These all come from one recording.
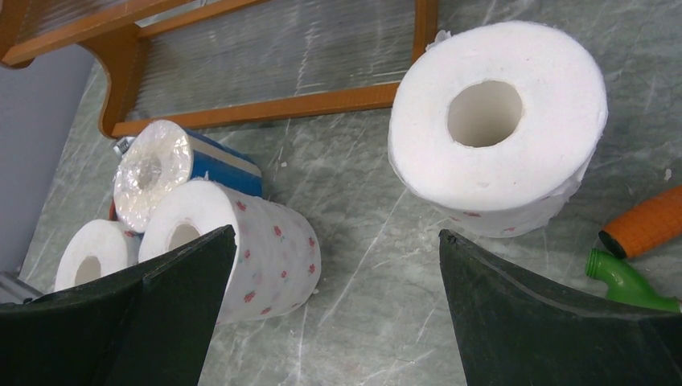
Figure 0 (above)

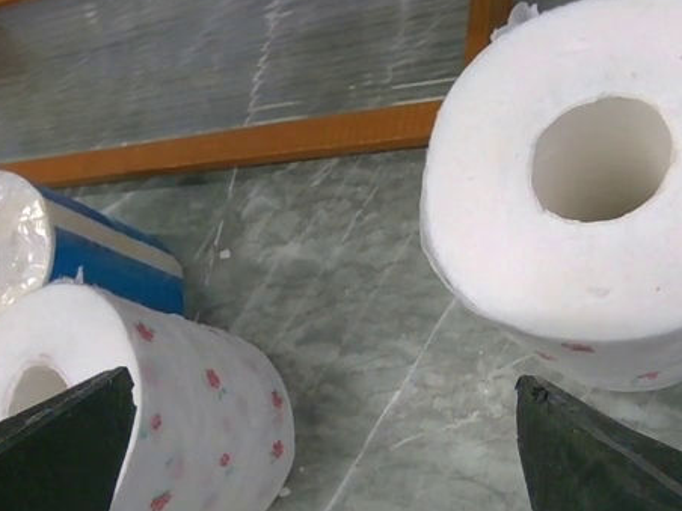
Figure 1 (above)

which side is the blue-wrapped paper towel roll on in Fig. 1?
left
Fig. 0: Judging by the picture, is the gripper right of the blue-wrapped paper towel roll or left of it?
right
